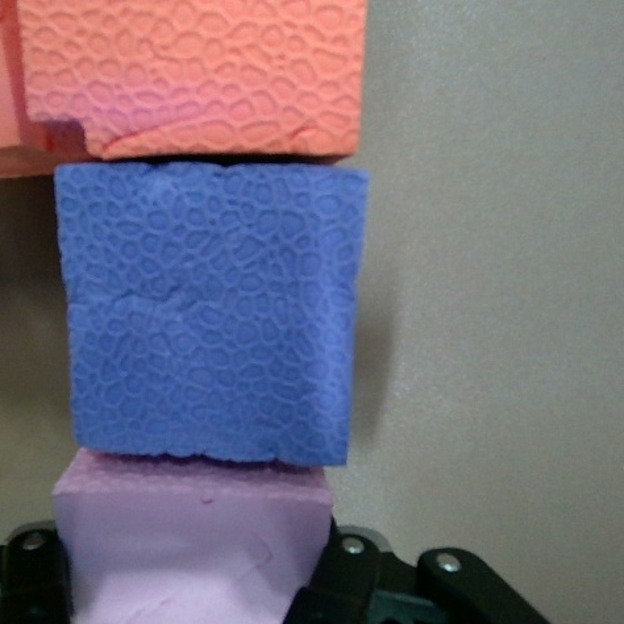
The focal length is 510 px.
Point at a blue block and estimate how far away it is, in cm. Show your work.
Location: (211, 273)
Edges: (194, 453), (212, 165)
Apparent size = sqrt((212 - 194)^2 + (453 - 165)^2) = 289 px
Actual size: about 5.6 cm
Distance = focal length * actual size / apparent size = 510 * 5.6 / 289 = 9.9 cm
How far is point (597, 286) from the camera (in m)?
0.145
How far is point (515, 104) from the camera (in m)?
0.136
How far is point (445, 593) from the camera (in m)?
0.099
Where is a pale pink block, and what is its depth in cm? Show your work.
Location: (190, 545)
Edges: (63, 540), (327, 540)
Apparent size = 327 - 63 = 264 px
Actual size: about 5.9 cm
Distance = focal length * actual size / apparent size = 510 * 5.9 / 264 = 11.4 cm
